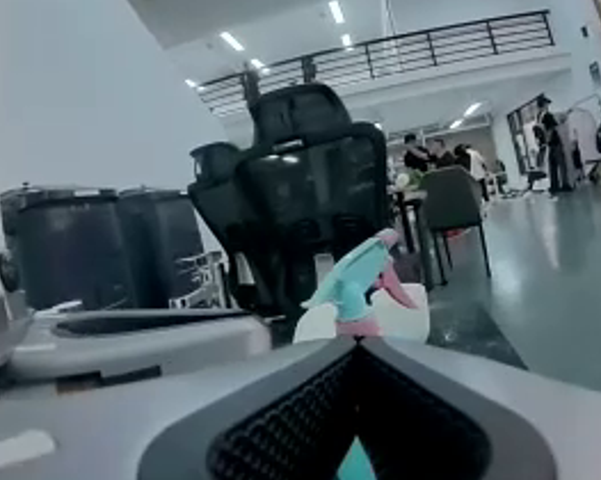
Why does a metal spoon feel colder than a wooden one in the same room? Metal conducts heat away from your hand faster than wood does.
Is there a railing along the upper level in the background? Yes, there is.
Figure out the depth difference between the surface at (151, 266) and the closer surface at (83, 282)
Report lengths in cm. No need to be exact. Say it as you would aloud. fifty-six centimetres
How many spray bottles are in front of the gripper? One.
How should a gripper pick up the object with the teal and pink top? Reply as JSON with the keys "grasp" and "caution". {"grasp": "Close gently around the neck or body and keep it upright", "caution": "Avoid squeezing the trigger, since it may spray liquid"}
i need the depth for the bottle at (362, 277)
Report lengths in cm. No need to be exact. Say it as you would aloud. twenty-six centimetres
